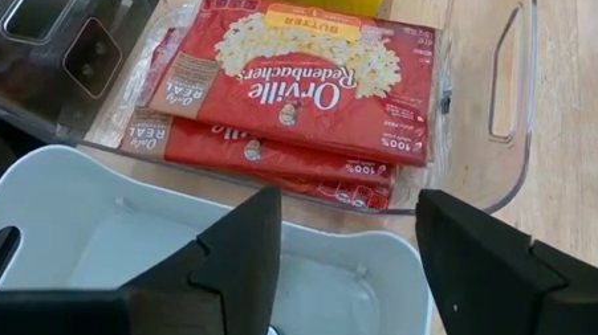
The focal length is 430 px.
sideways move to the white tub at (131, 246) (millimeters) ... 114 left
the white tub at (131, 246) along-axis offset from the jaw tips (millimeters) ... 116
fingers-to-white tub at (131, 246) vertical offset, tool frame (millimeters) ... 99 down
